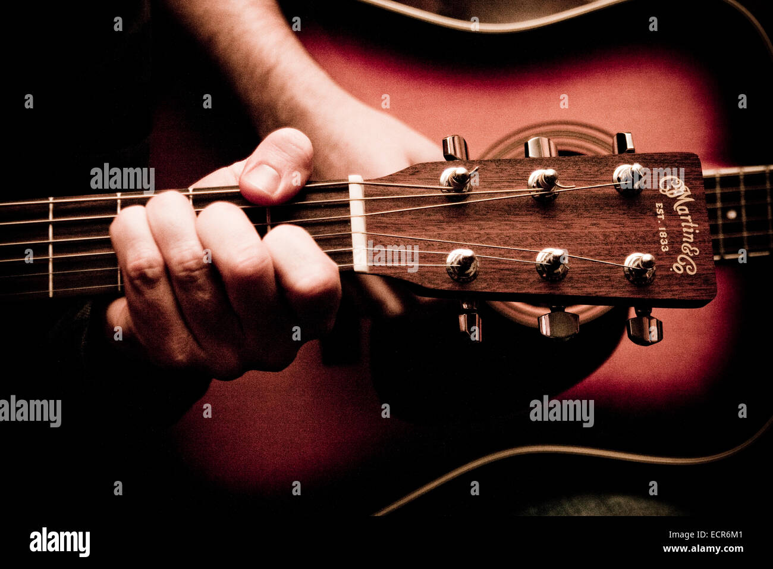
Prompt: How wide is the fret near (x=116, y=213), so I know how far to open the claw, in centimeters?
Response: I'd put it at 0.2 centimeters.

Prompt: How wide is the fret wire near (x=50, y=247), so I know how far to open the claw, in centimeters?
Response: I'd put it at 0.2 centimeters.

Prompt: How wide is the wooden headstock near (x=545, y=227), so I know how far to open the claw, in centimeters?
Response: I'd put it at 6.5 centimeters.

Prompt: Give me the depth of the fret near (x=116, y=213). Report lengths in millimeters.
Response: The fret near (x=116, y=213) sits about 241 millimeters away.

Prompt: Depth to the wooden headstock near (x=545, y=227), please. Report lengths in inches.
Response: About 9.2 inches from the camera.

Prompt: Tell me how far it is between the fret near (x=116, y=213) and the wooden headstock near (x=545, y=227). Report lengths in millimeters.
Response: 200 millimeters or so.

